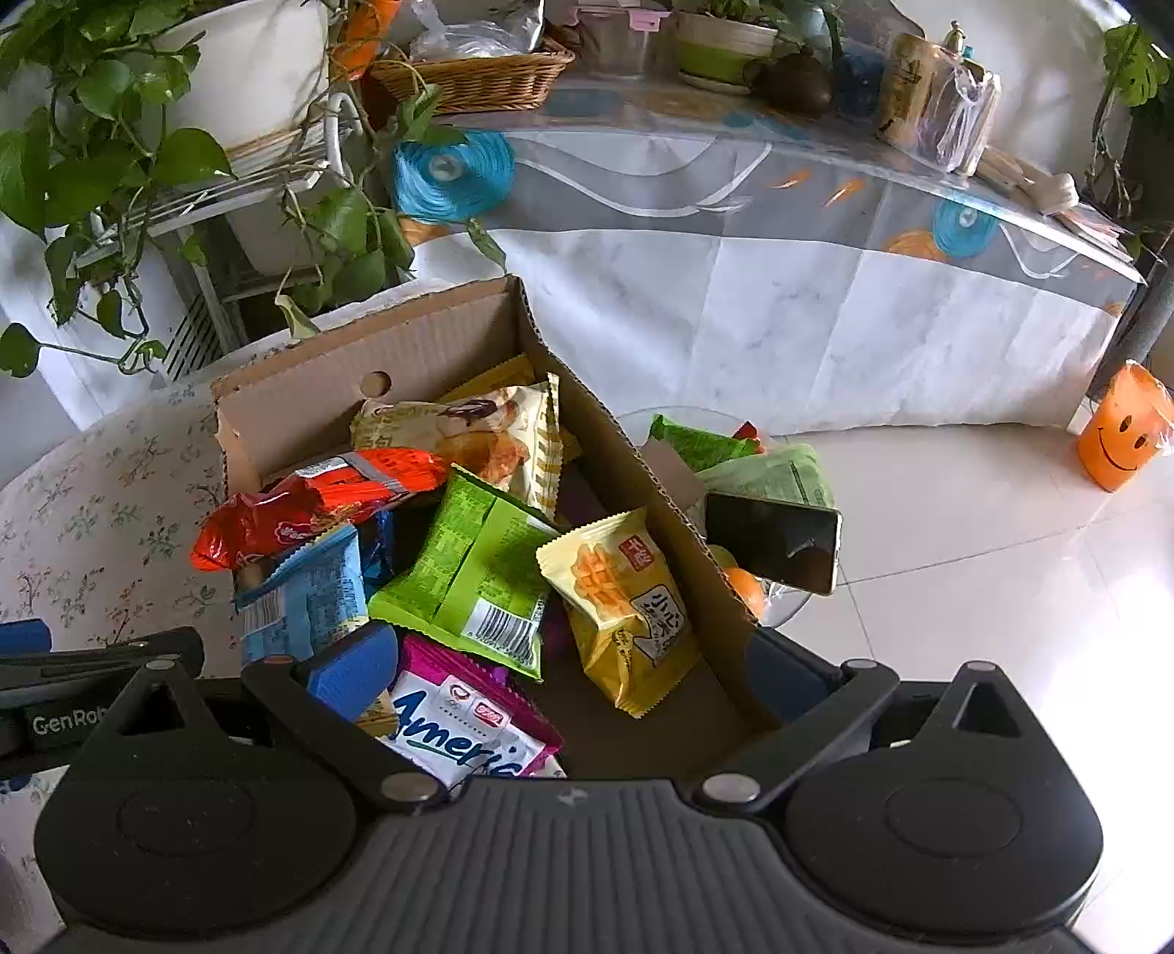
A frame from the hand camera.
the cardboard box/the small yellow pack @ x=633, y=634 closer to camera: small yellow pack
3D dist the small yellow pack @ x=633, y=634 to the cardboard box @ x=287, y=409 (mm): 228
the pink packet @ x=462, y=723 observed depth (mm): 179
